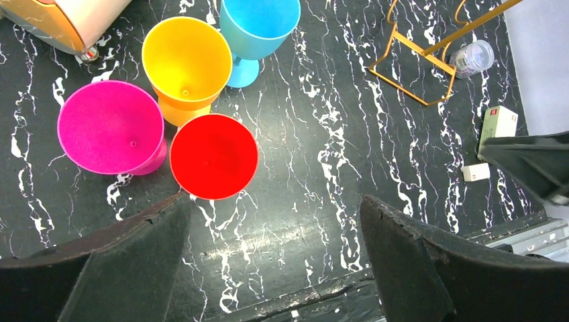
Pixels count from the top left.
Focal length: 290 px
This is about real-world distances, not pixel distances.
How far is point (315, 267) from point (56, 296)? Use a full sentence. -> The estimated distance from point (56, 296) to point (315, 267) is 453 millimeters.
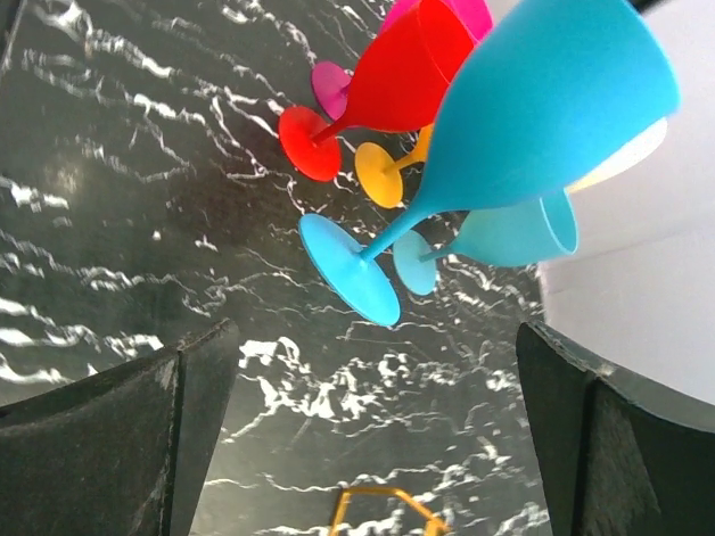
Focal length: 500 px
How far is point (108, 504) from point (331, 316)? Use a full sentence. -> The estimated distance from point (331, 316) to point (108, 504) is 340 millimeters.
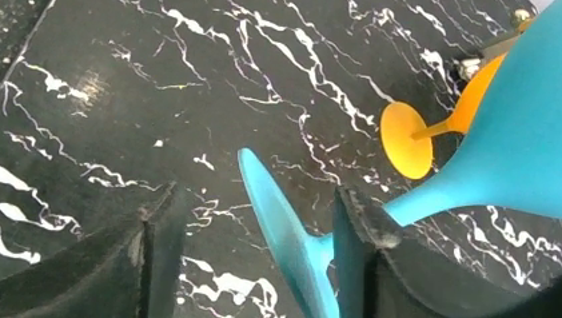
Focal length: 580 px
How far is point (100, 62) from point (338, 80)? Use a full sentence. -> The estimated distance from point (338, 80) to point (100, 62) is 219 millimeters.
